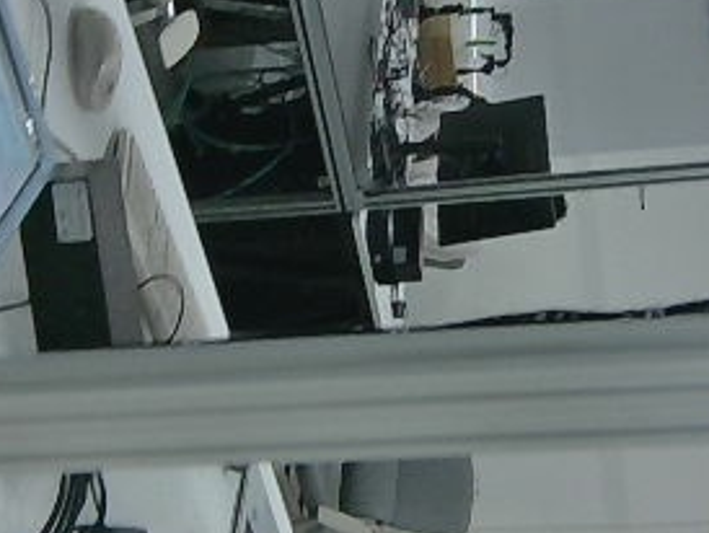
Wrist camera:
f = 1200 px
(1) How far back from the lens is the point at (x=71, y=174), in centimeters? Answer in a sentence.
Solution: The camera sees the point at (x=71, y=174) at a depth of 95.2 centimeters.
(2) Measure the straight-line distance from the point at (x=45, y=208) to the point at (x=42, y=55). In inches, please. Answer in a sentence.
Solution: Measured in 3D, the distance from the point at (x=45, y=208) to the point at (x=42, y=55) is 5.6 inches.
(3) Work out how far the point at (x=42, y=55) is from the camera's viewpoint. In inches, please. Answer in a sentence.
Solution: The distance between the lens and the point at (x=42, y=55) is 39.5 inches.
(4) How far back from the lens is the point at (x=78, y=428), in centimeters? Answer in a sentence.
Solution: The camera sees the point at (x=78, y=428) at a depth of 63.3 centimeters.
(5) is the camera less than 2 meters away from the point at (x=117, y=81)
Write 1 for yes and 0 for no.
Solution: 1
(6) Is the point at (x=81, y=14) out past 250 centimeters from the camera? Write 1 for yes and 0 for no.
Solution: 0
